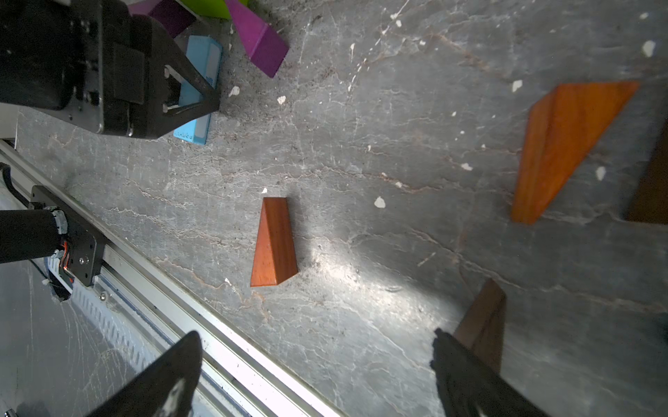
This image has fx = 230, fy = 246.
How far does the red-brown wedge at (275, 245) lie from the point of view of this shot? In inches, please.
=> 6.7 inches
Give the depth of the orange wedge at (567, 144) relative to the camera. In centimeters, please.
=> 10.1 centimeters
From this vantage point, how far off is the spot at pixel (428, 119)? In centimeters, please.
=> 15.0 centimeters
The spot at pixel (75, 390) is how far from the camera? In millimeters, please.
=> 342 millimeters
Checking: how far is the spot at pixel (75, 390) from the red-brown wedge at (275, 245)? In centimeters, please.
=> 43.2 centimeters
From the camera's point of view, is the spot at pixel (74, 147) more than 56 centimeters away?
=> no
